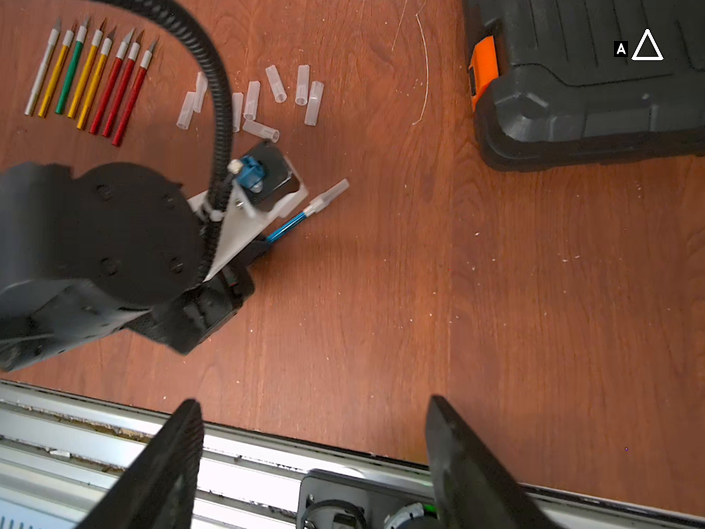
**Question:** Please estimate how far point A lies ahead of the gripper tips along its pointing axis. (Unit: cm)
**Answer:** It's 20.2 centimeters.

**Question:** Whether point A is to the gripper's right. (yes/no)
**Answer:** Yes

